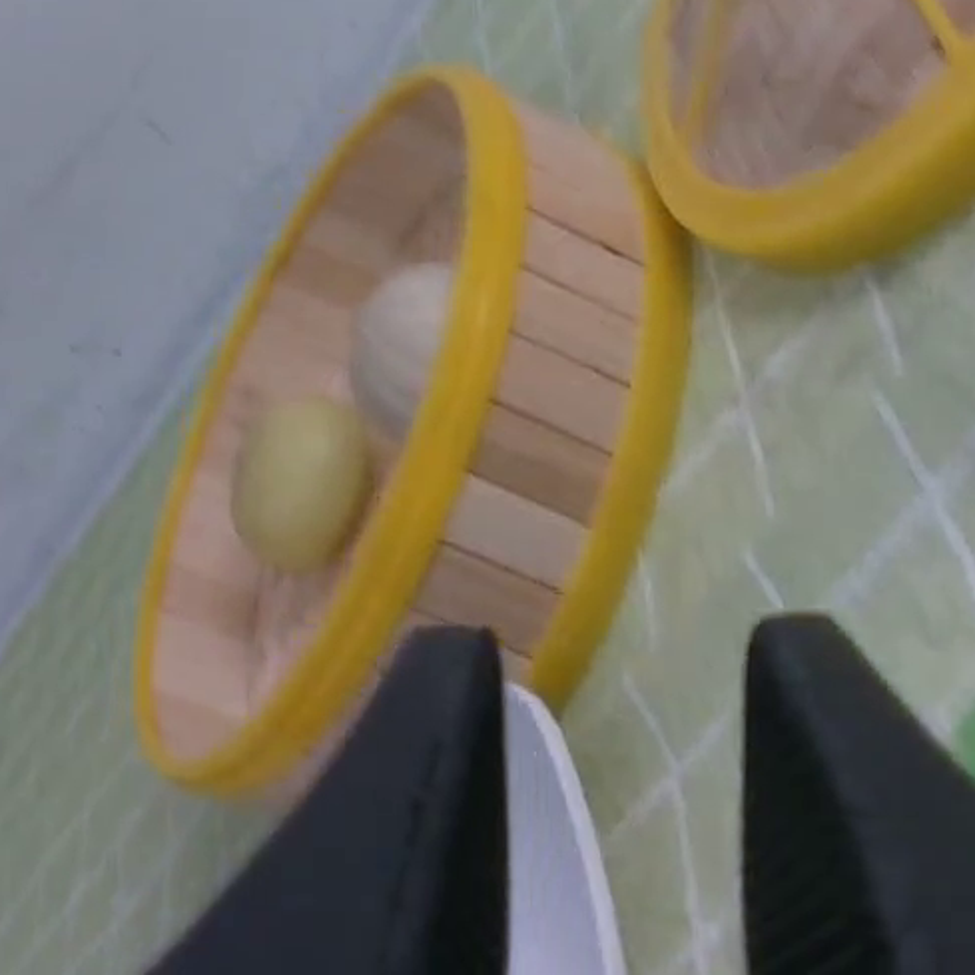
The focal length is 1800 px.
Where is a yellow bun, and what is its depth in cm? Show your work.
Location: (306, 453)
Opposite edges: (285, 569), (319, 397)
Apparent span = √((319 - 285)² + (569 - 397)²) = 175 px
Physical span ≈ 5.4 cm
Distance from the camera = focal length × physical span / apparent span = 1800 × 5.4 / 175 = 55.5 cm
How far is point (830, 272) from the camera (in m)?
0.439
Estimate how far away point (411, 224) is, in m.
0.609
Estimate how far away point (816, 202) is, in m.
0.424
